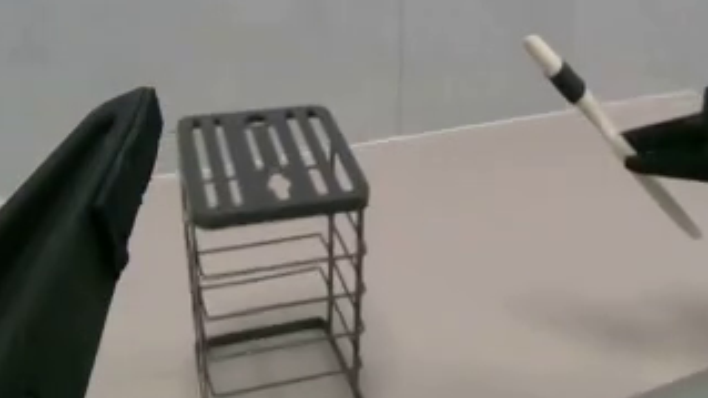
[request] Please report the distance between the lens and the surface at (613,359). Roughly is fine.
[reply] Looks like 0.65 m.
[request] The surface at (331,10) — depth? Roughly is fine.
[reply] The surface at (331,10) sits about 1.02 m away.
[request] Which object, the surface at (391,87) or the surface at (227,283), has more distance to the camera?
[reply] The more distant is the surface at (391,87).
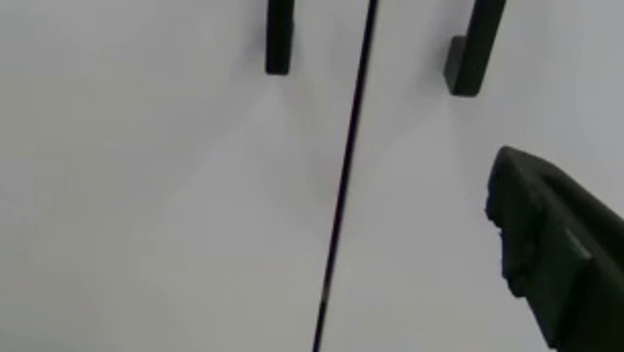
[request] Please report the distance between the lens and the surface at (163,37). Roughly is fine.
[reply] Looks like 0.31 m.
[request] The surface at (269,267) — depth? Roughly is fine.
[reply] The surface at (269,267) sits about 0.39 m away.
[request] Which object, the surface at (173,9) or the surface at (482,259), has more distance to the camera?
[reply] The more distant is the surface at (482,259).
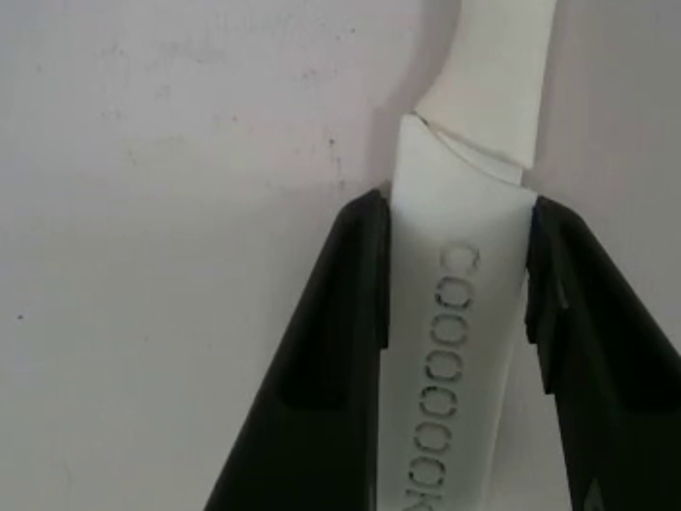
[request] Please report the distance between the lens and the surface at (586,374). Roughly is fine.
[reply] Looks like 0.08 m.
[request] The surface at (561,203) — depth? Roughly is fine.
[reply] The surface at (561,203) sits about 0.12 m away.
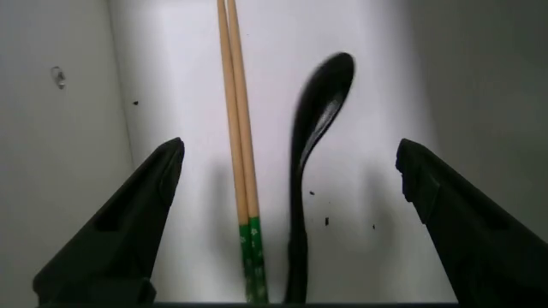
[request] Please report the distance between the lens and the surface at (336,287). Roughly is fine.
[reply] Looks like 0.17 m.
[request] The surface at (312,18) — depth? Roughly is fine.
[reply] The surface at (312,18) sits about 0.17 m away.
